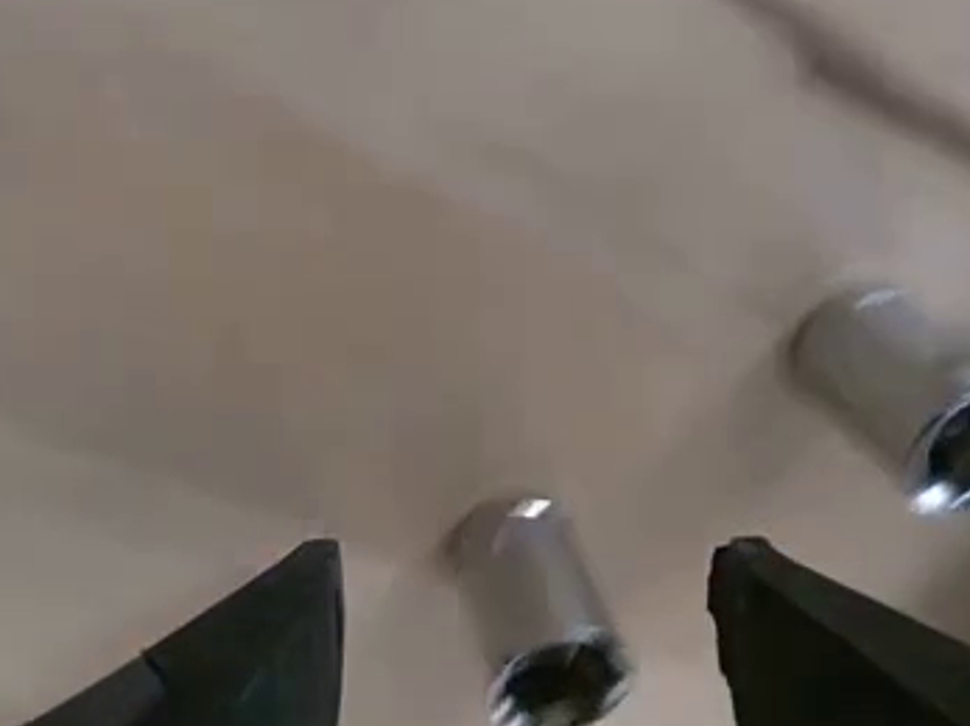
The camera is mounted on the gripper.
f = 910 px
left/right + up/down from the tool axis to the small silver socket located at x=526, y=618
Left 0.1 inches, then down 0.2 inches.
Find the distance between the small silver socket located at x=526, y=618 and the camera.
4.3 inches.
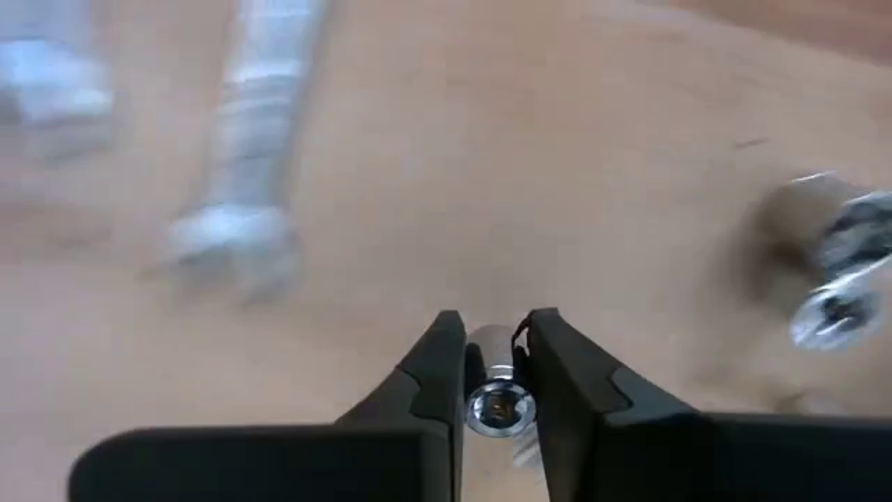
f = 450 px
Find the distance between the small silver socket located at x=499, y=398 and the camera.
3.5 inches.
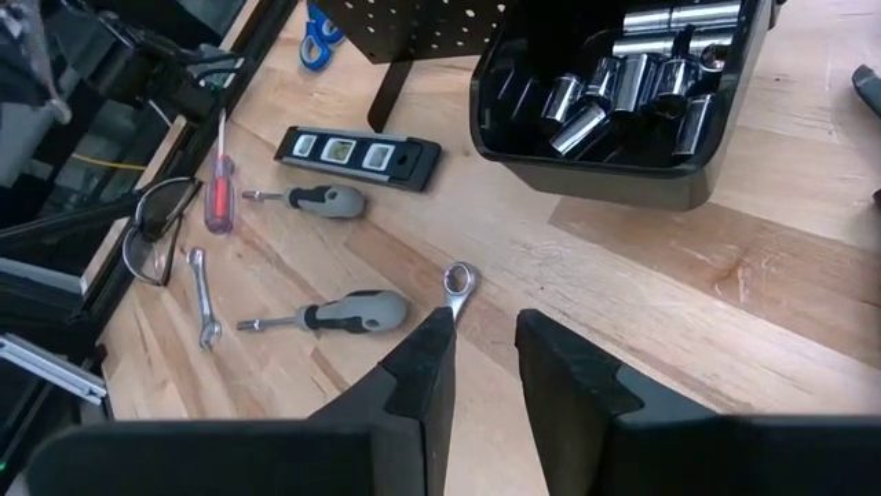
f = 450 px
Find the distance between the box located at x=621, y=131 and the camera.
8.3 inches.
